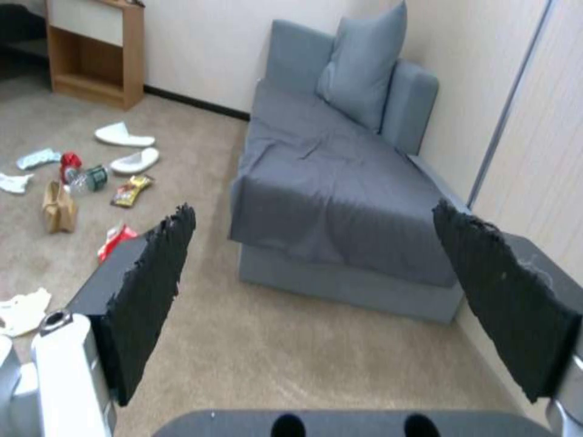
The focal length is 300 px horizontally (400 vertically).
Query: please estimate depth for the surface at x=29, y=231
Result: 34.8 in
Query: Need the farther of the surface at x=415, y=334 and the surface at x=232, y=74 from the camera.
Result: the surface at x=232, y=74
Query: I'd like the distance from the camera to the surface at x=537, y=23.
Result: 35.0 in
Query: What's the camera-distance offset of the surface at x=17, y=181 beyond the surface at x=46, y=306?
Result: 11.7 in
